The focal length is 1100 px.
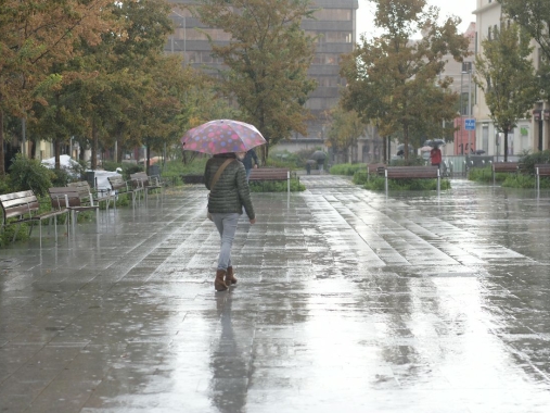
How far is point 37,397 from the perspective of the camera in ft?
21.9

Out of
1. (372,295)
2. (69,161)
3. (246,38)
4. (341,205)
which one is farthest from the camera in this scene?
(246,38)

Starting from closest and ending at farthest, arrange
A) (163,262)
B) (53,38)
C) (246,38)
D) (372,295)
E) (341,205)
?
(372,295) < (163,262) < (53,38) < (341,205) < (246,38)

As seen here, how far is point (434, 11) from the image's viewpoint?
40.6 m

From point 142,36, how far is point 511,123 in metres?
19.2

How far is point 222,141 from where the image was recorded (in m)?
12.0

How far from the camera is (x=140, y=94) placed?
98.9 feet

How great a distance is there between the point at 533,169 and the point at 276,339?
31437 mm

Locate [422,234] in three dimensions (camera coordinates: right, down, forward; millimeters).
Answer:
(2509, 471, 18650)

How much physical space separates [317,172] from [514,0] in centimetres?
3162

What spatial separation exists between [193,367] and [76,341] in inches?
56.7

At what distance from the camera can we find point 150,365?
7588 mm

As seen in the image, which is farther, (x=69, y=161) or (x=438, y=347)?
(x=69, y=161)

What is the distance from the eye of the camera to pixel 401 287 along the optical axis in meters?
11.7

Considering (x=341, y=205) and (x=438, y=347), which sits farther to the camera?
(x=341, y=205)

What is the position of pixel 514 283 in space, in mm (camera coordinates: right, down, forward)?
(2608, 832, 11923)

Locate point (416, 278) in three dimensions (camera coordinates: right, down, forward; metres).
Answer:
(1.60, 0.82, 12.44)

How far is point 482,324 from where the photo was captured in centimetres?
925

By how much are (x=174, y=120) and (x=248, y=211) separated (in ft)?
101

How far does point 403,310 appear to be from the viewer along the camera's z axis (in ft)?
32.9

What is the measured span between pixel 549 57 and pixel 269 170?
14024 millimetres

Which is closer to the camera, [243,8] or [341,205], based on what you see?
[341,205]

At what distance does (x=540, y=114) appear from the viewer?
72832 mm
